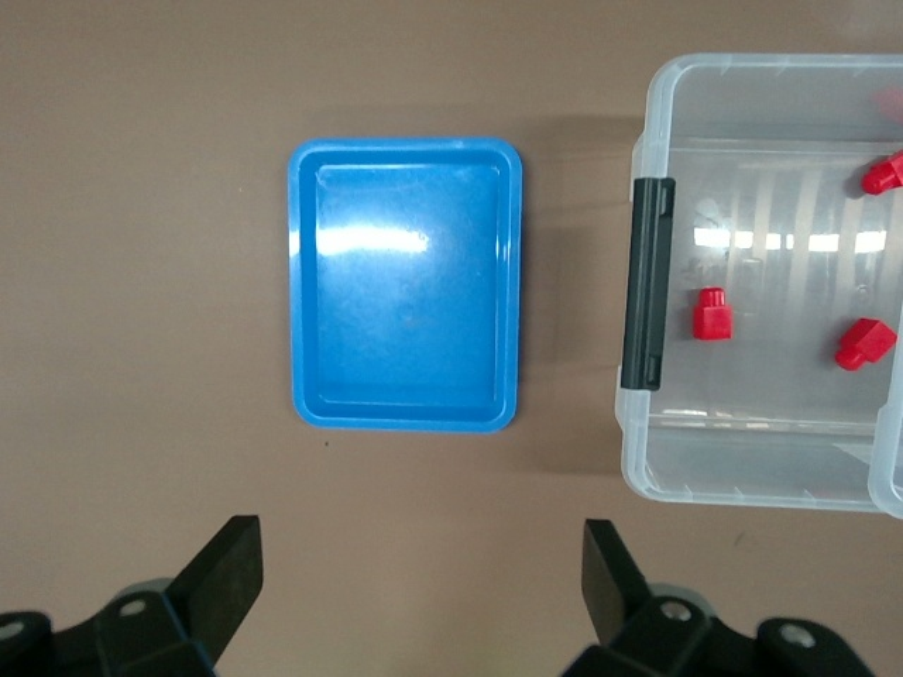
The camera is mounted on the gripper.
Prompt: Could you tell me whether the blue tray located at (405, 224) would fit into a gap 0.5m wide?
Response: yes

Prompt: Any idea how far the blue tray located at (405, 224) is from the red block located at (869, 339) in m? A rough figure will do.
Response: Looks like 0.53m.

